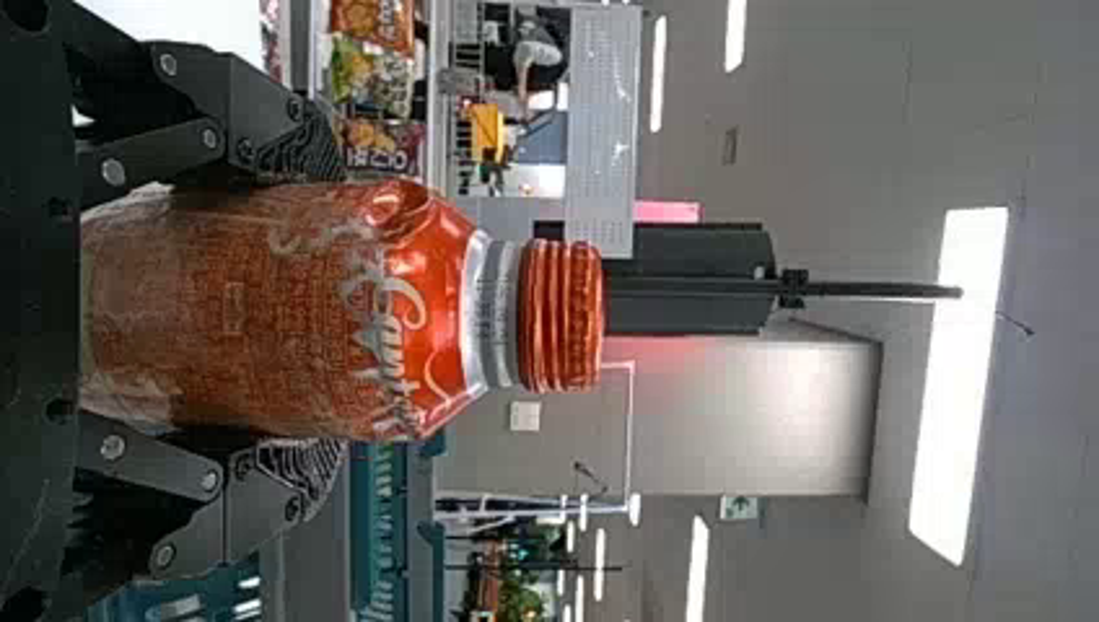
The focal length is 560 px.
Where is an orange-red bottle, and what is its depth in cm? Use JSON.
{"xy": [307, 309], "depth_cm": 12.5}
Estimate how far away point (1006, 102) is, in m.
1.89
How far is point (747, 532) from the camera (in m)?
3.76
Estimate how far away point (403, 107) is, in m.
1.51
